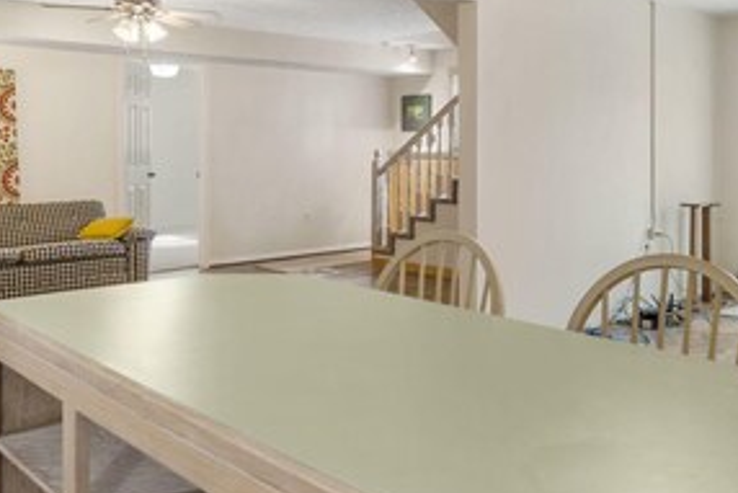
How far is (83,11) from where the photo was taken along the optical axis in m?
6.74

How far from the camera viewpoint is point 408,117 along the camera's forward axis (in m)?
9.63

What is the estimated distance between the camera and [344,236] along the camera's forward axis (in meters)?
9.63

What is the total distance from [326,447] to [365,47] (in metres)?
7.97

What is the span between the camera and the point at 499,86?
4455 mm

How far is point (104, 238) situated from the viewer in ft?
23.3

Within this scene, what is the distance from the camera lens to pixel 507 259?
4.61 meters

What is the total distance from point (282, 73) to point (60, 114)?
231 centimetres

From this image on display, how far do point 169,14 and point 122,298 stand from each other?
4.07 metres

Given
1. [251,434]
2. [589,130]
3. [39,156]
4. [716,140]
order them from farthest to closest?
1. [39,156]
2. [716,140]
3. [589,130]
4. [251,434]

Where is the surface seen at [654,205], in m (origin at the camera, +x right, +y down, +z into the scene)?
(2.17, -0.31, 5.69)

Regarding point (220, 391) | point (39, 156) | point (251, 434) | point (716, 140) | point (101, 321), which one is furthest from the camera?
point (39, 156)

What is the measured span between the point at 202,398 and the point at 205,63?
7.43m

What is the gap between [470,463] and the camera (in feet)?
3.10

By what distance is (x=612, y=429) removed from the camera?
105 centimetres

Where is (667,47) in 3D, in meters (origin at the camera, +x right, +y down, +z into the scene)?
(2.30, -1.53, 5.64)

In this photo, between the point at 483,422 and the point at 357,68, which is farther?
the point at 357,68

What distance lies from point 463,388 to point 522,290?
3565 millimetres

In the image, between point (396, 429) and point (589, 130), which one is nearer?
point (396, 429)

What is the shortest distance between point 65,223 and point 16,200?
0.56 m

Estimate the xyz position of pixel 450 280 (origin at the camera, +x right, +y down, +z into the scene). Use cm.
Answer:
(55, 21, 514)

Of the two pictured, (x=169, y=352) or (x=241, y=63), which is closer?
(x=169, y=352)

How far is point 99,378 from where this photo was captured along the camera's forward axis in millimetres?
1401
